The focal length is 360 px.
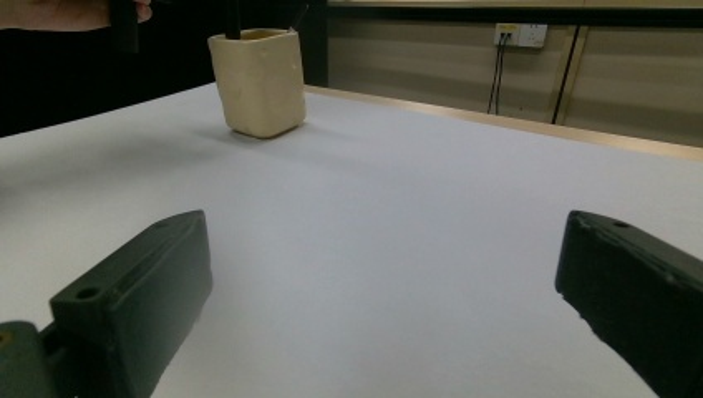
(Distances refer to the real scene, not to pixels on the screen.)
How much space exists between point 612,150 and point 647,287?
36.2 centimetres

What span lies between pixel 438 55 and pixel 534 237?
1.39 metres

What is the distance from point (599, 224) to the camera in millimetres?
82

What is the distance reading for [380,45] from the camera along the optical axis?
5.214 feet

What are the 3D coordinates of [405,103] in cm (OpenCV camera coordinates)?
(8.8, -15.4, 58.4)

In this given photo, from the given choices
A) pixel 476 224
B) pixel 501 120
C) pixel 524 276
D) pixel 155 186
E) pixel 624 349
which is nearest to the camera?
pixel 624 349

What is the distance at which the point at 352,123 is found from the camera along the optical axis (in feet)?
1.49

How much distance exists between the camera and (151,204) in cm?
30.5

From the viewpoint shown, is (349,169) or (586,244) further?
(349,169)

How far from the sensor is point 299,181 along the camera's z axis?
13.00 inches

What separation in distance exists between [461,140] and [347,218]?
7.44 inches

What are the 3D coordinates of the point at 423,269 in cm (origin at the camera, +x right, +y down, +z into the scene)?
(4.6, 4.5, 22.6)

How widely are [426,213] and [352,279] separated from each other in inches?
3.55

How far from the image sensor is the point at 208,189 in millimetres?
323

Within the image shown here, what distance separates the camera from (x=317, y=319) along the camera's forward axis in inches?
7.77

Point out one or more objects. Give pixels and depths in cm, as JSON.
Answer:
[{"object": "cup", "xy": [259, 80], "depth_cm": 38.1}]

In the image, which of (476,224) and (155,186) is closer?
(476,224)

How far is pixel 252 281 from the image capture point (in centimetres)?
22.4
